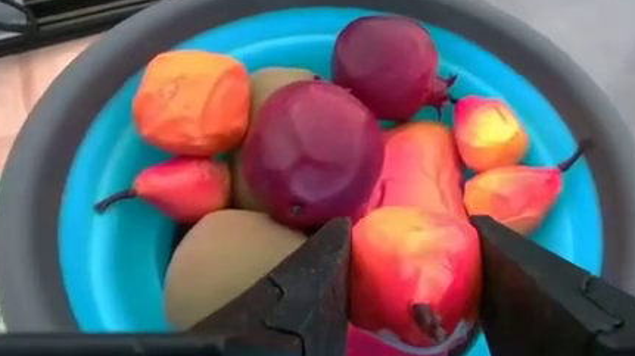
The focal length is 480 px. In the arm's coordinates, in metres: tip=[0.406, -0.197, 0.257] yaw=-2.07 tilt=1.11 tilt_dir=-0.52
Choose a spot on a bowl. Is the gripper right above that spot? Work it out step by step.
Bowl: at (36, 181)
Where the gripper would land: (407, 236)
Offset right in the image ~ -0.105 m
Offset up in the image ~ 0.027 m
Image right, in the arm's axes = (cos(yaw), sin(yaw)) = (cos(-2.07), sin(-2.07)) = (-0.479, -0.878)
Image up, in the arm's axes = (-sin(yaw), cos(yaw)) = (0.878, -0.479)
Move = offset right * image right + offset up * image up = -0.105 * (-0.479, -0.878) + 0.027 * (0.878, -0.479) = (0.074, 0.079) m
New position = tip + move = (0.406, -0.197) + (0.074, 0.079) = (0.480, -0.118) m
Length of the move = sqrt(0.074**2 + 0.079**2) = 0.108 m
Lined up (within 0.02 m)? 0.108 >= 0.02, so no
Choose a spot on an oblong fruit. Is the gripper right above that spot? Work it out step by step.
Oblong fruit: at (414, 253)
Where the gripper would land: (407, 236)
Offset right in the image ~ -0.001 m
Offset up in the image ~ -0.014 m
Image right, in the arm's axes = (cos(yaw), sin(yaw)) = (cos(-2.07), sin(-2.07)) = (-0.479, -0.878)
Image up, in the arm's axes = (-sin(yaw), cos(yaw)) = (0.878, -0.479)
Move = offset right * image right + offset up * image up = -0.001 * (-0.479, -0.878) + (-0.014) * (0.878, -0.479) = (-0.012, 0.008) m
New position = tip + move = (0.406, -0.197) + (-0.012, 0.008) = (0.394, -0.189) m
Length of the move = sqrt((-0.012)**2 + 0.008**2) = 0.014 m
Lined up (within 0.02 m)? 0.014 < 0.02, so yes
